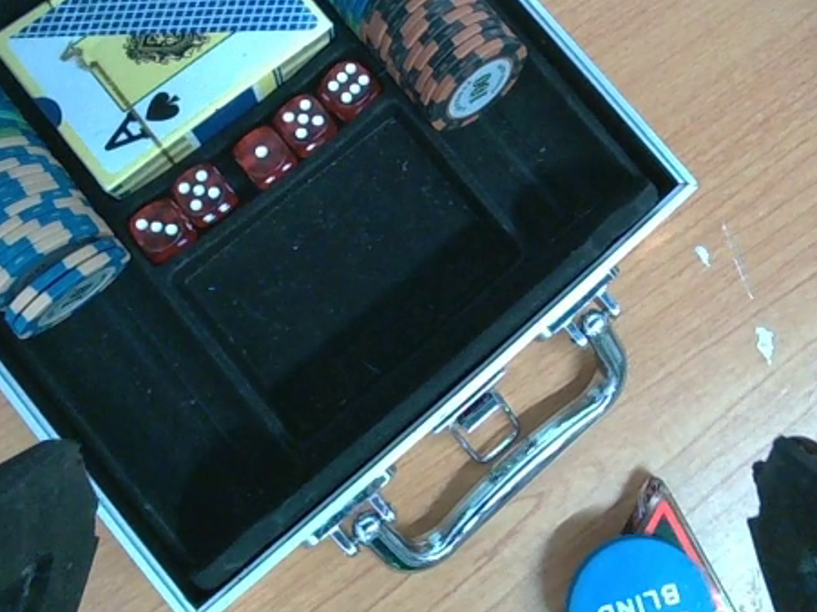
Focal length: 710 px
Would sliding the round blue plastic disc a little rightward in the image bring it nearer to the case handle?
No

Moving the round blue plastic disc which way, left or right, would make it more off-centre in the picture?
Right

